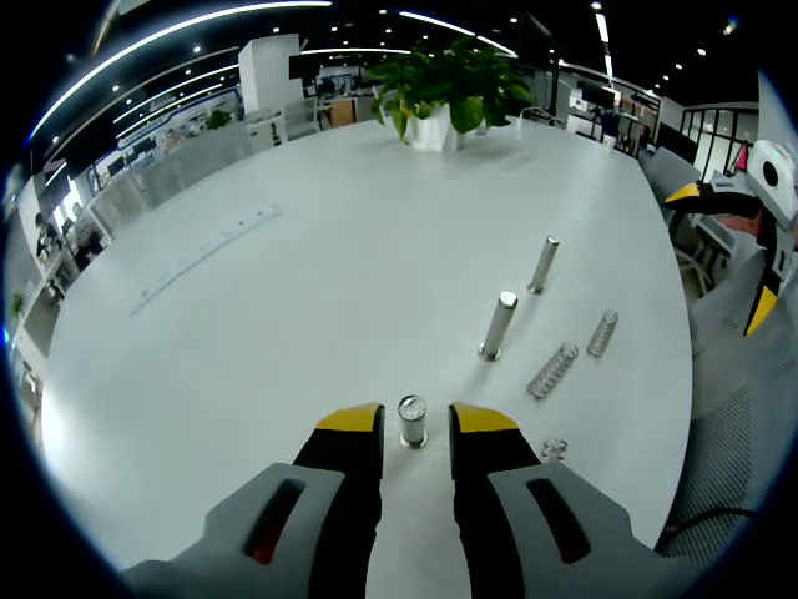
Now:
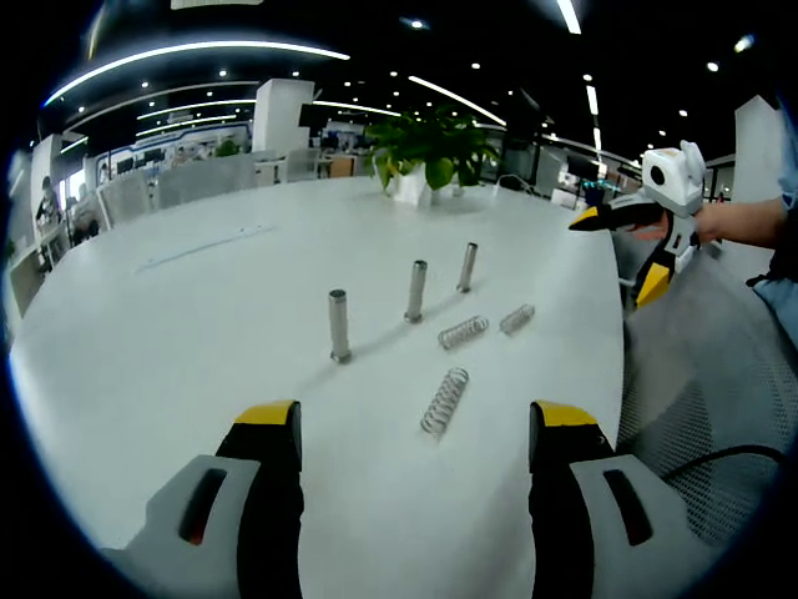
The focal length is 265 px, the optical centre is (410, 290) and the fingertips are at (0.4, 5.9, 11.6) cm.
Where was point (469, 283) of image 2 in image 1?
[543, 283]
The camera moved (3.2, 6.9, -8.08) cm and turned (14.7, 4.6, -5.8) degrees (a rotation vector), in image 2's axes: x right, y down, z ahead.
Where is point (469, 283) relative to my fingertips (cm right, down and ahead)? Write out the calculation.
Match in image 1: (543, 283)
Lens distortion: small
With the camera's turn undone = (543, 283) rotated by (-14.7, -4.6, 5.8) degrees = (518, 364)
Disparity in y = 364 - 283 = 81 px
Pixels from centre = 364 - 290 = 74 px
Depth = (focal length * move down - pixels from centre * move ahead) / disparity = (265 * 6.9 - 74 * (-8.08)) / 81 = (1828.5 - (-597.92)) / 81 = 2426.42 / 81 = 30.0 cm
Right of the camera = (x - centre x) * depth / focal length = (469 - 410) * 30.0 / 265 = 6.7 cm
Down from the camera = (y - centre y) * depth / focal length = (283 - 290) * 30.0 / 265 = -0.8 cm
Offset = (right, down, depth) - fingertips = (6.7, -0.8, 30.0) - (0.4, 5.9, 11.6) = (6.3, -6.7, 18.4) cm
Between the fingers? no
